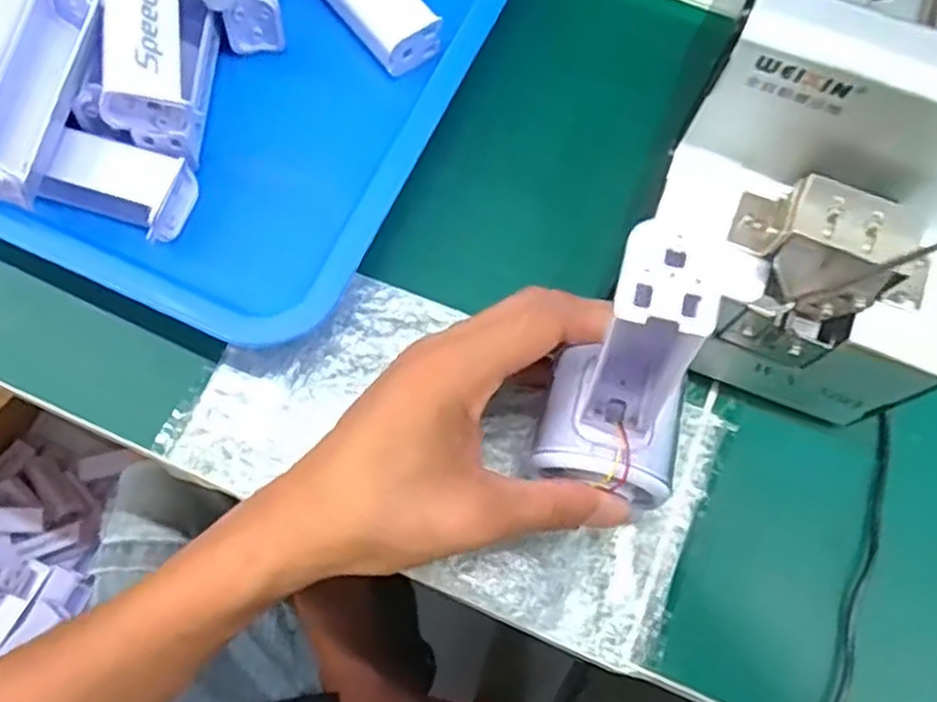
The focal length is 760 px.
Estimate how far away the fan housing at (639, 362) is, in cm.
25.9
